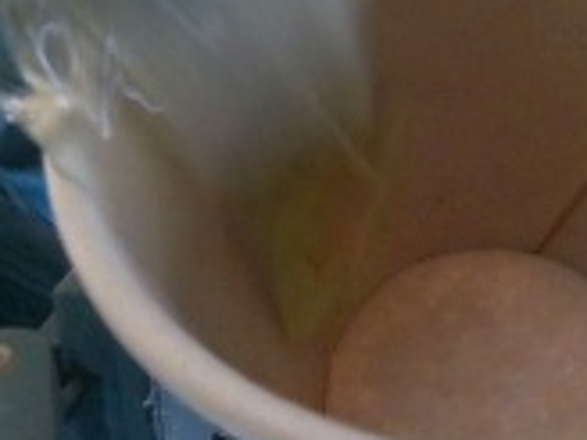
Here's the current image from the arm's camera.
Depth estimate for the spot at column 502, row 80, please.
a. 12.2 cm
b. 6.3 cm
a
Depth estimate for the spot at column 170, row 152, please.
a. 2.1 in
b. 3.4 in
b
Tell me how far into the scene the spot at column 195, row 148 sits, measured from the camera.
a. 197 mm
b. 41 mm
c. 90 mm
c
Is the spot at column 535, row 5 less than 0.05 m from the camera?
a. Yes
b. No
b
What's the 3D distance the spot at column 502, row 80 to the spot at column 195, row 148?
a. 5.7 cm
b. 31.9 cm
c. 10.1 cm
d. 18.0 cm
a
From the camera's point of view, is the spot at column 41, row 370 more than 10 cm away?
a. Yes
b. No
b
